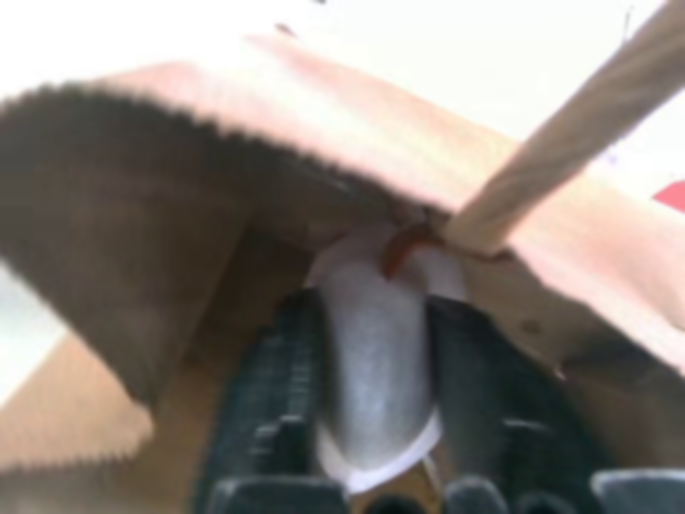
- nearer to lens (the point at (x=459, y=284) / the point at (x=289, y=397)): the point at (x=289, y=397)
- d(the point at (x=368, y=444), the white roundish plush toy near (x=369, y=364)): 1.6 cm
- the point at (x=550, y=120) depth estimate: 6.4 cm
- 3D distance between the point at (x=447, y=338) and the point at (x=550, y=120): 4.2 cm
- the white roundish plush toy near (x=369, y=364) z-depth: 8.3 cm
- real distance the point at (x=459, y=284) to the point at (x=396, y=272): 1.9 cm
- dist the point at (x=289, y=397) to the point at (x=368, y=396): 2.5 cm
